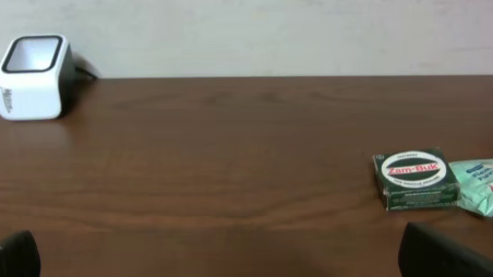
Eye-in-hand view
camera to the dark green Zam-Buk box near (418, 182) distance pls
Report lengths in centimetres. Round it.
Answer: Around 33cm
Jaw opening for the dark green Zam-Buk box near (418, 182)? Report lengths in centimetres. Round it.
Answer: Around 7cm
